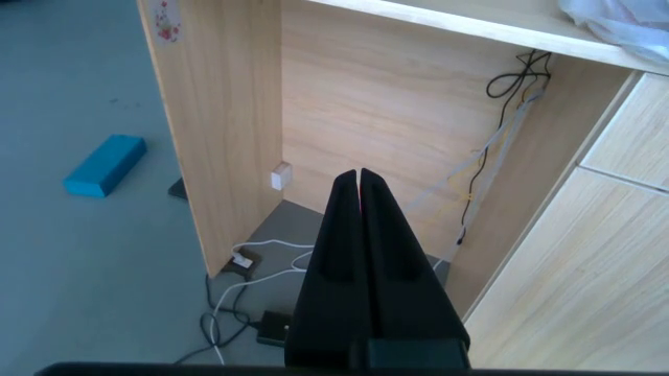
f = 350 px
How long is the blue box physically? Tell me briefly.

Measured along its longest side, the blue box is about 1.1 ft.

Depth of the blue box from the viewer? Tell me briefly.

The range from the camera to the blue box is 4.7 ft.

